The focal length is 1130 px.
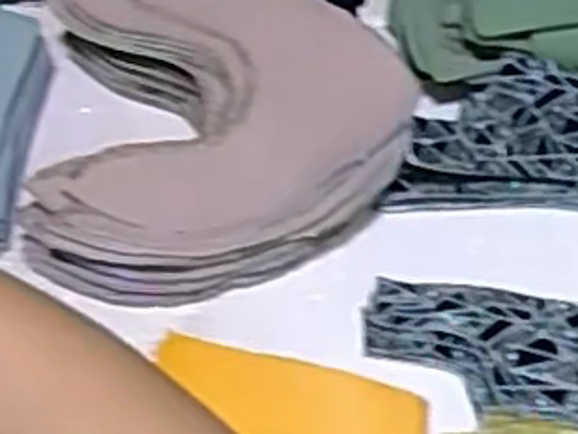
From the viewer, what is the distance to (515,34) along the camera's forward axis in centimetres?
59.5

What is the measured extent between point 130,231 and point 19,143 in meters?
0.084

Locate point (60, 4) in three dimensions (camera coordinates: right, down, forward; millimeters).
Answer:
(-121, -112, 586)

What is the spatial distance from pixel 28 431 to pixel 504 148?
1.092ft

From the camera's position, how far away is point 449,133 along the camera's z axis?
579 mm

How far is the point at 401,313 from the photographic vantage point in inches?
22.17

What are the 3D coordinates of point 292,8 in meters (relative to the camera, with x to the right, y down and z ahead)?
(0.002, -0.111, 0.595)

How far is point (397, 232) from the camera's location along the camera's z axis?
609 millimetres

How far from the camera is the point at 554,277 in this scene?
61.9 cm

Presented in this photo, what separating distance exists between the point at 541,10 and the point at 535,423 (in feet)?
0.691

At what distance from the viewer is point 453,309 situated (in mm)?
559

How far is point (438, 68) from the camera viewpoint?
2.027ft

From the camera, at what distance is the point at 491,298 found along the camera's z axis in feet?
1.845

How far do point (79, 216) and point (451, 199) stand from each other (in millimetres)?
198

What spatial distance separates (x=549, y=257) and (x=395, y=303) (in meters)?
0.106

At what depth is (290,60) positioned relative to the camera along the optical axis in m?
0.585

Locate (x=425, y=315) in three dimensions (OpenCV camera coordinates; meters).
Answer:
(0.066, 0.047, 0.560)
